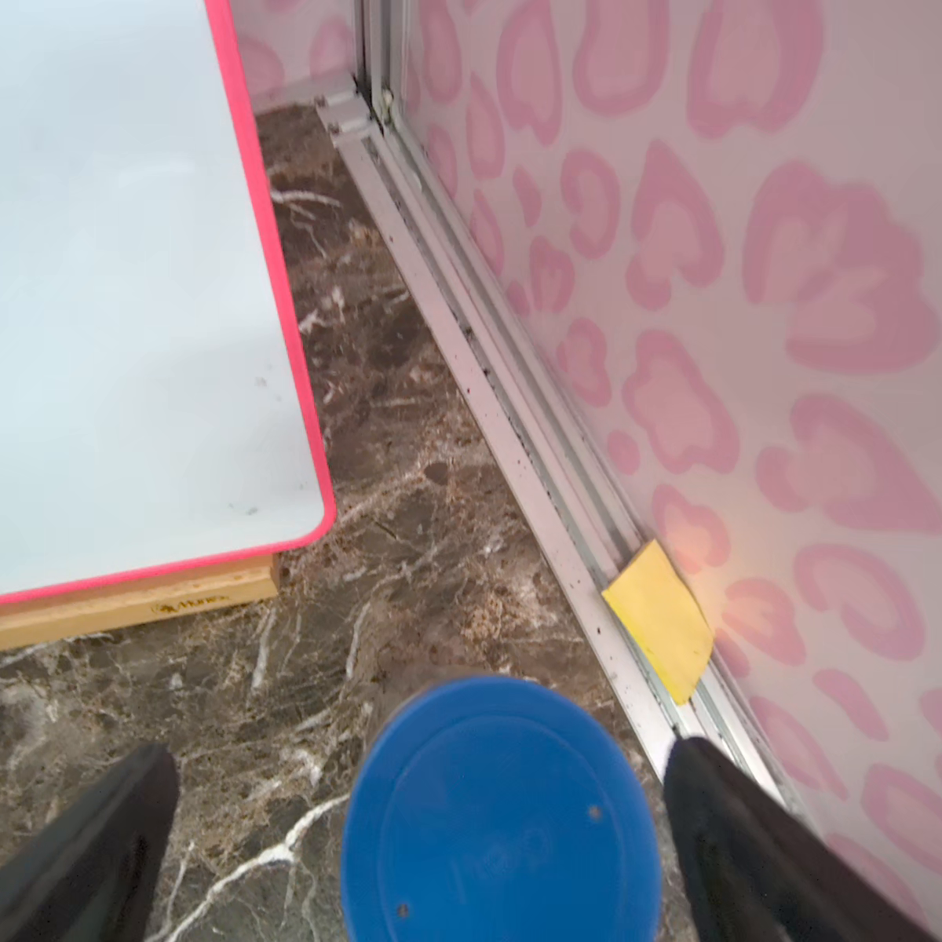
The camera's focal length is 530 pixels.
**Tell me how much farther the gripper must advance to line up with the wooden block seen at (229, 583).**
To be level with the wooden block seen at (229, 583), the gripper must still advance 14.8 centimeters.

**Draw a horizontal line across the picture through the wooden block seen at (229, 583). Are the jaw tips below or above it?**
In the picture, the jaw tips are below the wooden block seen at (229, 583).

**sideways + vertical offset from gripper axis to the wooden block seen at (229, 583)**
The in-plane displacement from the gripper axis to the wooden block seen at (229, 583) amounts to 9.4 centimeters to the left and 7.6 centimeters down.

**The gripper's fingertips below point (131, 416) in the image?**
Yes.

